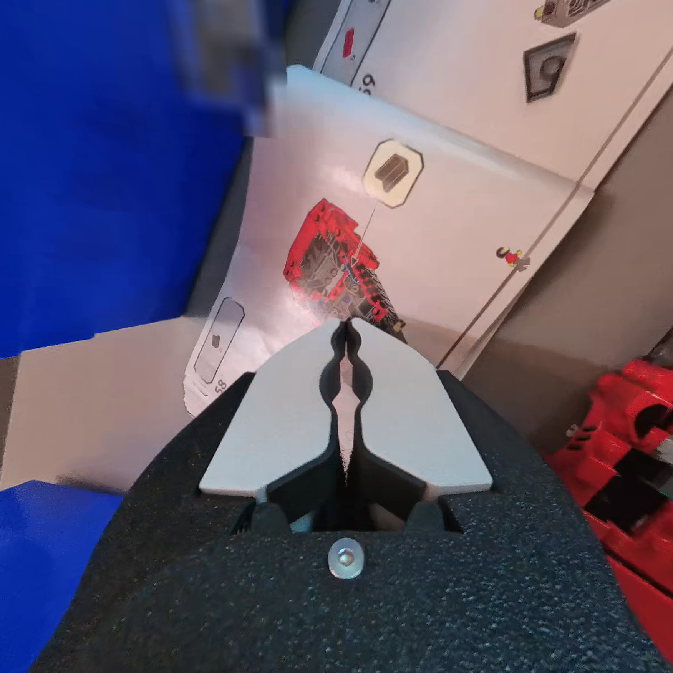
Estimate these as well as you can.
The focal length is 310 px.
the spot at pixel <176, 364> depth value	202 millimetres.
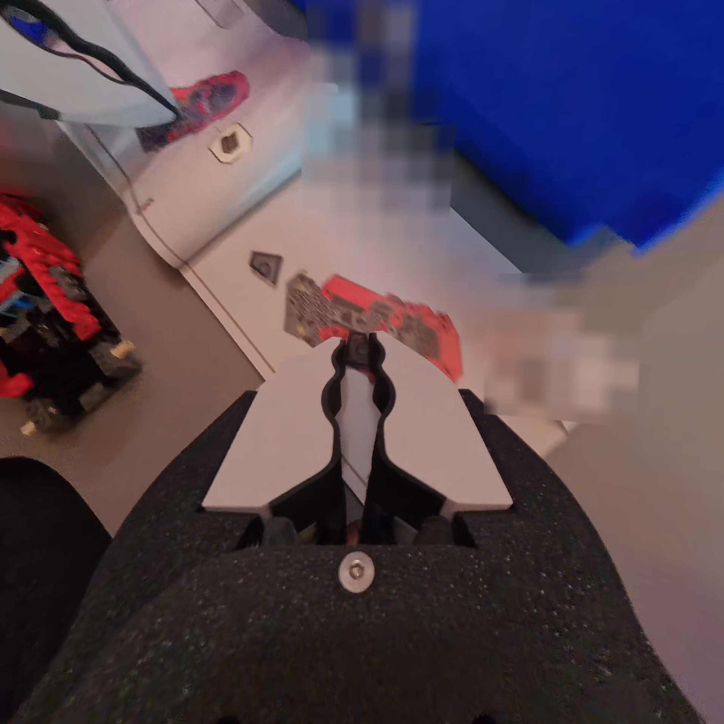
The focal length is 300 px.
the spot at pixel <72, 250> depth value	172 millimetres.
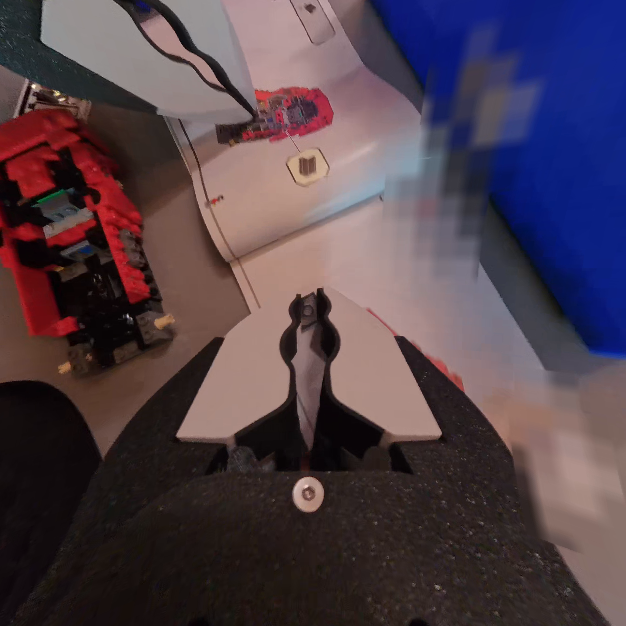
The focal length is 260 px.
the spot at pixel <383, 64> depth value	168 millimetres.
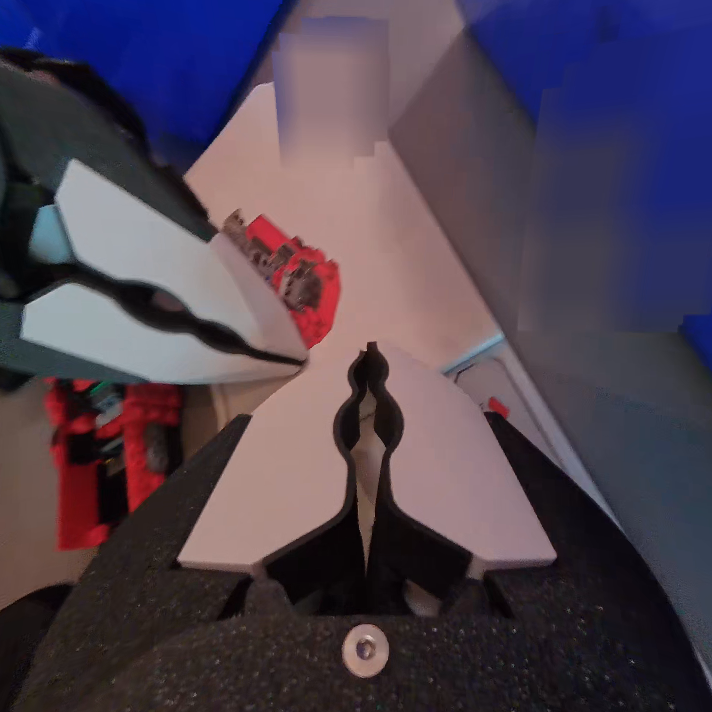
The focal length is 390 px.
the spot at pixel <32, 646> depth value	180 millimetres.
